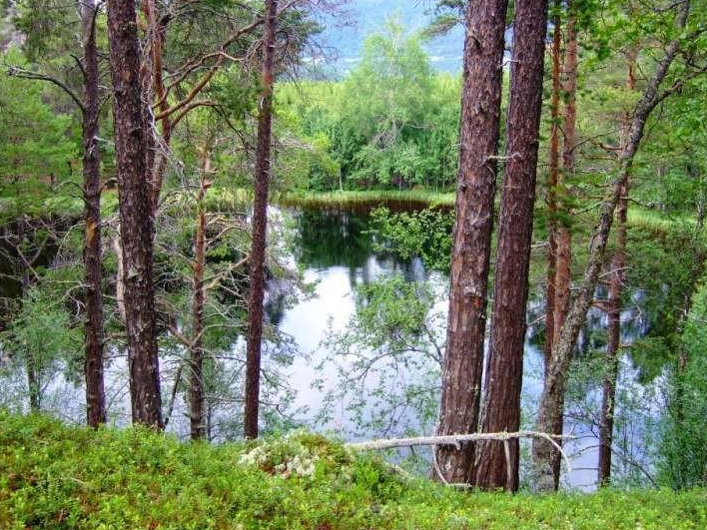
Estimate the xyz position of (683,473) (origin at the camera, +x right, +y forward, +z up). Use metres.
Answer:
(5.12, 8.63, -3.24)

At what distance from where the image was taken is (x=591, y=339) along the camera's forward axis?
58.5 ft

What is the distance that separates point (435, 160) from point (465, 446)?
39859 millimetres

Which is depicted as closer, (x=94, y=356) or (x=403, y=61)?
(x=94, y=356)

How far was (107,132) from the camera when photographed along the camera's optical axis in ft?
61.8

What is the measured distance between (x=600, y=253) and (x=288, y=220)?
28.1ft

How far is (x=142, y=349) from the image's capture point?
17.2ft

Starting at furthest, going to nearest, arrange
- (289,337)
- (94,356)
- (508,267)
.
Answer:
(289,337) → (94,356) → (508,267)

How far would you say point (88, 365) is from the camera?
8.24 meters

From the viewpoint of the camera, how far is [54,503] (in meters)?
2.65

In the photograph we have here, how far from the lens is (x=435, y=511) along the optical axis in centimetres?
351

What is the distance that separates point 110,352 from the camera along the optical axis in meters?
16.0

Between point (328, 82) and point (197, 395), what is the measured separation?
6631 mm

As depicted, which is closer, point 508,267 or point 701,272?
point 508,267

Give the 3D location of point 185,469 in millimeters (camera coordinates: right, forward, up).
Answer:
(-978, 3255, -1190)

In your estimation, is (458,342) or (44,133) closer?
(458,342)

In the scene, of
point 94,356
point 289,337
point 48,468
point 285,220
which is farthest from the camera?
point 289,337

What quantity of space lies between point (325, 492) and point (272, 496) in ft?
1.33

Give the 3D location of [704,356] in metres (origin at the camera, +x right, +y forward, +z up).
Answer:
(6.25, 9.94, -1.64)

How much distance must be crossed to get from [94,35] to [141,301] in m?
4.08

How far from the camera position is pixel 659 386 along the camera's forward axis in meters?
10.3

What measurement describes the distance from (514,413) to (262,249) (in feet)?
15.6

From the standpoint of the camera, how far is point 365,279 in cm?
2346
